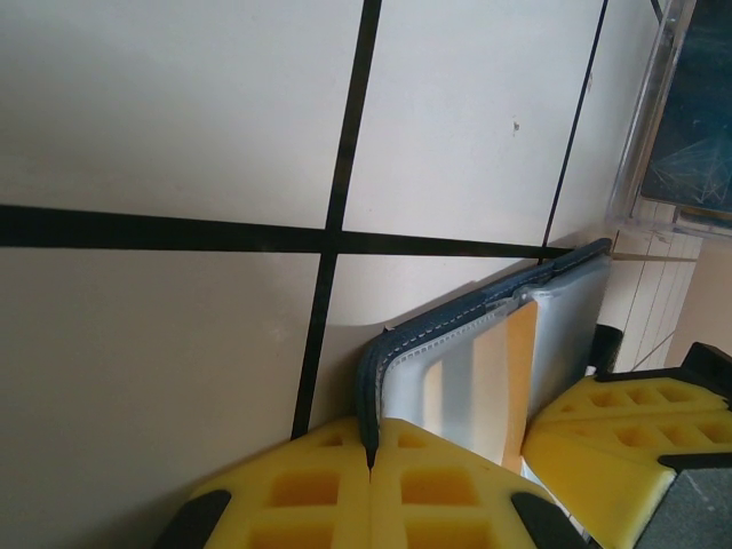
Which has the larger depth value, the point at (x=177, y=459) or the point at (x=686, y=63)? Reply in plain English.
Answer: The more distant is the point at (x=686, y=63).
Give me the range from the camera to the point at (x=357, y=506). Answer in millimetres. Reply in plain English.
Answer: About 61 millimetres.
Camera-to-point at (x=243, y=205) range, in millimetres? Reply in plain English.
Answer: Roughly 61 millimetres.
Let me check the distance from the point at (x=243, y=205) to the point at (x=357, y=506). Answer in millimetres. Reply in plain English.
Answer: They're about 43 millimetres apart.
What's the length of the vector from the point at (x=697, y=367) to the point at (x=613, y=351), in millimetres? Reply in plain English.
Answer: Estimated: 32 millimetres.
quick q: the point at (x=126, y=162) farther from cam than the point at (x=613, y=351)? Write 1 for yes and 0 for no.
Answer: 0
Taking 100 millimetres as the threshold, is the point at (x=697, y=367) beyond it from the camera? Write 1 for yes and 0 for no.
Answer: 1
distance the point at (x=126, y=162) and the point at (x=177, y=459)
Answer in millimetres. Reply in plain English.
Answer: 41 millimetres or so.
